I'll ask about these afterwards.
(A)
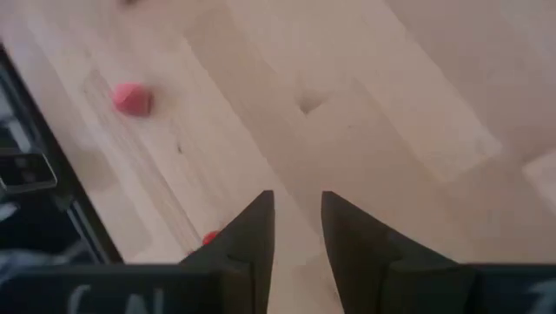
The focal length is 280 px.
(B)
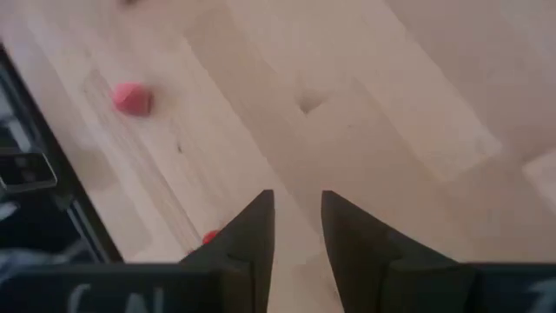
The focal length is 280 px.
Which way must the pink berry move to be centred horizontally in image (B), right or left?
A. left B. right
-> B. right
